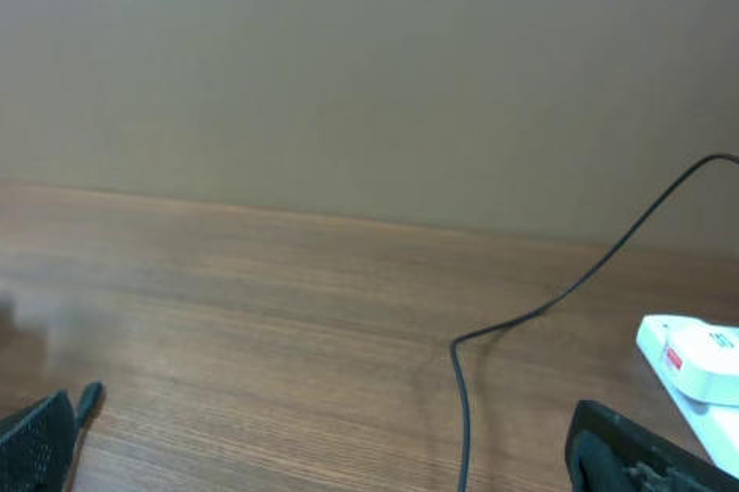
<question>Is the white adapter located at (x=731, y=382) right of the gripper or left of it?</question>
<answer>Right.</answer>
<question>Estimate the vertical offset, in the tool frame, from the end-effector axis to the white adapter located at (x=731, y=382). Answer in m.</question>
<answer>0.136 m down.</answer>
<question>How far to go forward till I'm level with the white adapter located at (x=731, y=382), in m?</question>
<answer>0.172 m.</answer>
